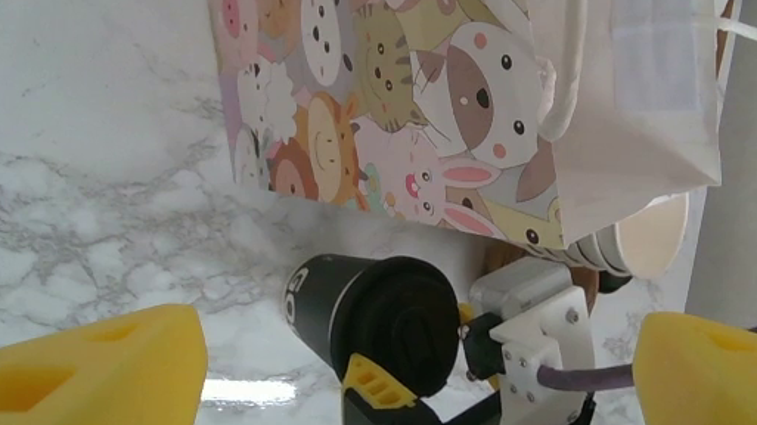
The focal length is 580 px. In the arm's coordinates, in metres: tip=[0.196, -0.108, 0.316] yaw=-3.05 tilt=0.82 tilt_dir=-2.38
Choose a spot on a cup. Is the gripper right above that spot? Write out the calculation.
Cup: pixel (322, 301)
Where the gripper would land: (84, 192)
Error right in the picture ≈ 0.108 m
Error up in the picture ≈ -0.063 m
Picture right, in the arm's axes = (cos(yaw), sin(yaw)) = (cos(-3.05), sin(-3.05)) = (-0.996, -0.091)
Picture up, in the arm's axes = (-sin(yaw), cos(yaw)) = (0.091, -0.996)
Move = error right × picture right + error up × picture up = 0.108 × (-0.996, -0.091) + (-0.063) × (0.091, -0.996) = (-0.113, 0.053) m
Goal = tip + move = (0.196, -0.108) + (-0.113, 0.053) = (0.083, -0.055) m
Distance to move = √((-0.113)² + 0.053²) = 0.125 m
Lined up (within 0.02 m)? 0.125 ≥ 0.02, so no
